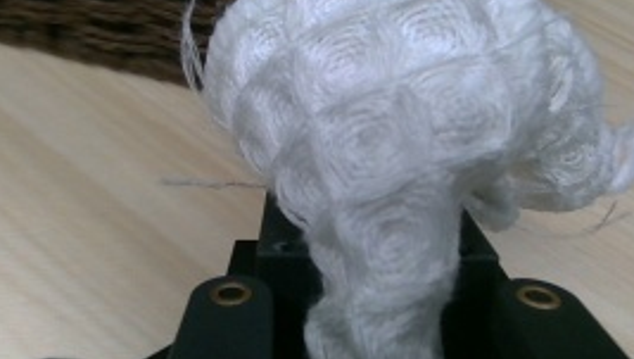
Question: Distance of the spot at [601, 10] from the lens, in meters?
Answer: roughly 0.205 m

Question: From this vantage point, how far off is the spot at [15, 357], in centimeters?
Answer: roughly 12.8 cm

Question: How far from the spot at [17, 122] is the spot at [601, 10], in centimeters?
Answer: roughly 21.7 cm

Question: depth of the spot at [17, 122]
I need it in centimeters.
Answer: roughly 15.8 cm

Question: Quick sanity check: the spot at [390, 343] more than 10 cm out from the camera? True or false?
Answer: false

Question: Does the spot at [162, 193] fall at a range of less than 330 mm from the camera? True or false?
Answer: true

